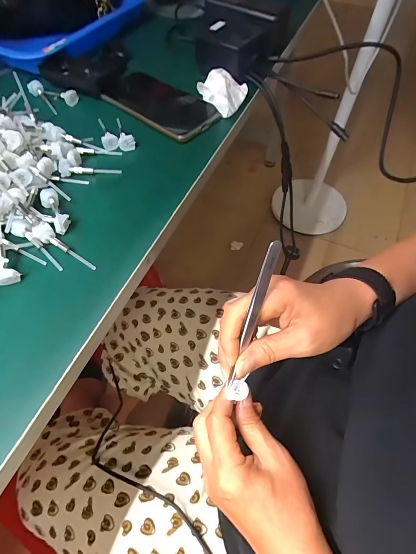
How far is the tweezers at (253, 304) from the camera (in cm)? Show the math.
Edge pixels: (276, 240), (230, 383)
Physical size across the view ≈ 11.5 cm
Apparent size = √((276 − 230)² + (383 − 240)²) = 150 px
Focal length ≈ 310 px
Depth = focal length × physical size / apparent size = 310 × 11.5 / 150 = 23.8 cm
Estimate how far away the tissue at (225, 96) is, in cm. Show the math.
Edge pixels: (197, 82), (233, 114)
Physical size across the view ≈ 6.1 cm
Apparent size = √((233 − 197)² + (114 − 82)²) = 48 px
Depth = focal length × physical size / apparent size = 310 × 6.1 / 48 = 39.4 cm
